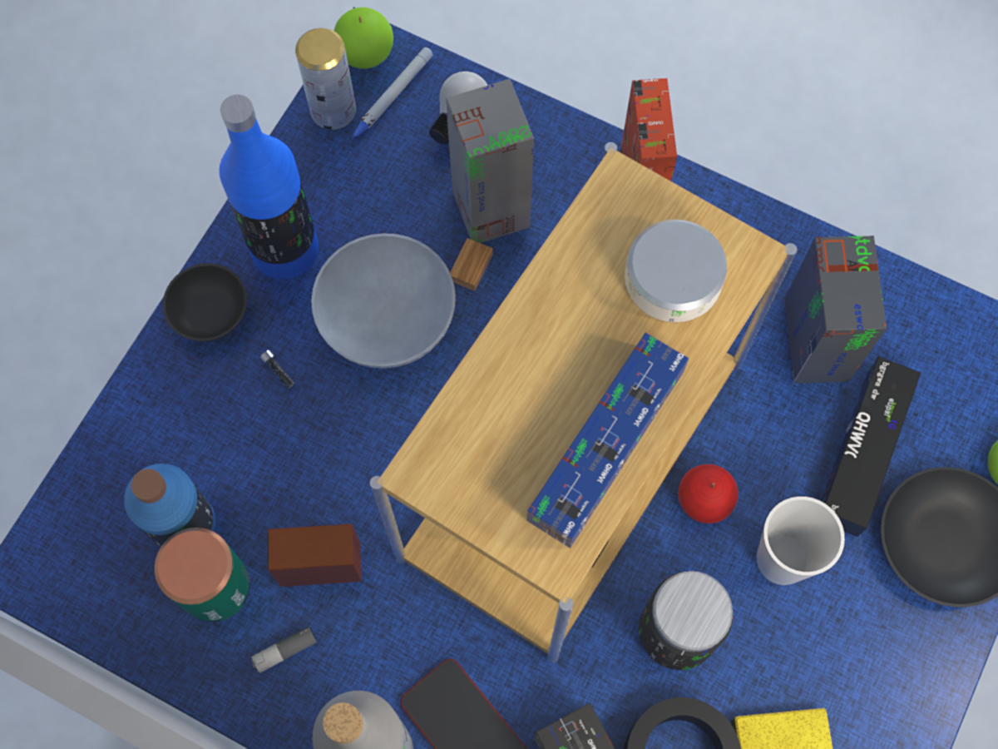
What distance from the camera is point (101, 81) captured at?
2.515 meters

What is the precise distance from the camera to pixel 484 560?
1409 millimetres

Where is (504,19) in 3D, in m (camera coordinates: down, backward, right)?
(-0.658, -2.559, 0.010)

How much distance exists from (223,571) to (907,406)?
717mm

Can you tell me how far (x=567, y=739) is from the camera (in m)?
1.298

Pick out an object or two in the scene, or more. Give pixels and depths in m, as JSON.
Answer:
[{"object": "bowl", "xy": [205, 302], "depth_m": 1.520}, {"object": "block", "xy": [471, 264], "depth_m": 1.522}]

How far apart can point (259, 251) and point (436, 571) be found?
0.389 meters

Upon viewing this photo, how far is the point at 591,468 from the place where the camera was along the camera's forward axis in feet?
3.651

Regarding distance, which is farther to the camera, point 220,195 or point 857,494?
point 220,195

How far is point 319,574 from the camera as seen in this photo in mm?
1372

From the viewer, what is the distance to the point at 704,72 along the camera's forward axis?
2.521 metres

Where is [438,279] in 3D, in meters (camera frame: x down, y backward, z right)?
(-0.104, -1.501, -0.066)

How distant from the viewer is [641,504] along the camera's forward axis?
56.24 inches

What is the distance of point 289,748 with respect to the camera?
1.364 metres

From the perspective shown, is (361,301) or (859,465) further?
(361,301)

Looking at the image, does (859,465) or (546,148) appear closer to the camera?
(859,465)

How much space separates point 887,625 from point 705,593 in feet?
0.773

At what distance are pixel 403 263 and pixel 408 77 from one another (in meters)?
0.240
